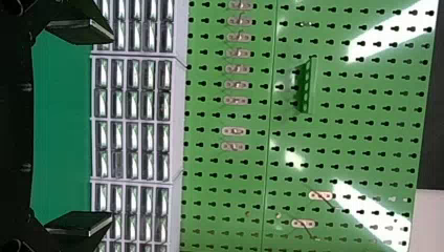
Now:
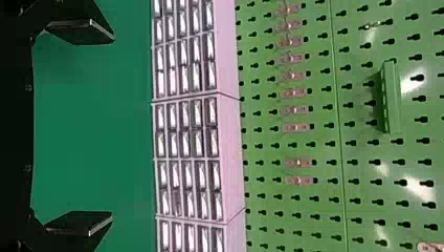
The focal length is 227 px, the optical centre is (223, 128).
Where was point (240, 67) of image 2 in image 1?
[190, 35]
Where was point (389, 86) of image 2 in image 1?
[311, 76]
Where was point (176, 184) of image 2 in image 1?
[118, 146]
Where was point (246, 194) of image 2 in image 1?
[185, 158]
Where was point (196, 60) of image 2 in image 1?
[152, 17]
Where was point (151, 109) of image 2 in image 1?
[90, 62]
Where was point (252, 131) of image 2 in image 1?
[196, 100]
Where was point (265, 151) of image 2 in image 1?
[206, 119]
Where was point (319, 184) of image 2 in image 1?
[250, 150]
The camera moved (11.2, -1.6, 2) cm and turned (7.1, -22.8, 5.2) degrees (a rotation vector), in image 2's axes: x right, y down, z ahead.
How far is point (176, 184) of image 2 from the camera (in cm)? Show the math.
In image 1: (118, 146)
Lens distortion: small
Without the rotation = (118, 146) rotated by (-7.1, 22.8, -5.2) degrees = (217, 177)
Shift in x = 217 - 176 = 41 px
Pixels from centre = 217 - 223 = -6 px
Depth = (focal length * move right - pixels from centre * move ahead) / shift = (227 * 11.2 - (-6) * 2) / 41 = (2542.4 - (-12)) / 41 = 2554.4 / 41 = 62.3 cm
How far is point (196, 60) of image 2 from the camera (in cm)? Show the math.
In image 1: (152, 17)
Lens distortion: small
Without the rotation = (152, 17) rotated by (-7.1, 22.8, -5.2) degrees = (238, 57)
Shift in x = 238 - 196 = 42 px
Pixels from centre = 238 - 223 = 15 px
Depth = (focal length * move right - pixels from centre * move ahead) / shift = (227 * 11.2 - 15 * 2) / 42 = (2542.4 - 30) / 42 = 2512.4 / 42 = 59.8 cm
